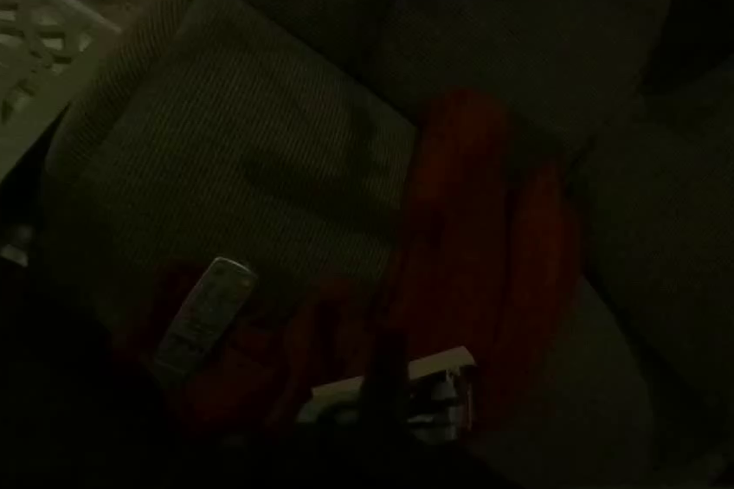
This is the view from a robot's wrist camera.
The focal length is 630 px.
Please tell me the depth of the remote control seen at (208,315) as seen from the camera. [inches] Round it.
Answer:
24 inches from the camera.
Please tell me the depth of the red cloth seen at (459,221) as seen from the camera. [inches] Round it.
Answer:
29 inches from the camera.
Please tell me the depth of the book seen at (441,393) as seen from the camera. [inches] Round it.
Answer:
27 inches from the camera.
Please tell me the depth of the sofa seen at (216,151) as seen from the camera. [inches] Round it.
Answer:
24 inches from the camera.
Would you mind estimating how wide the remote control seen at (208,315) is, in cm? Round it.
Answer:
The remote control seen at (208,315): about 5 centimeters.
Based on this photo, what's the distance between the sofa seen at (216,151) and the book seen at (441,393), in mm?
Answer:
That's roughly 335 millimeters.
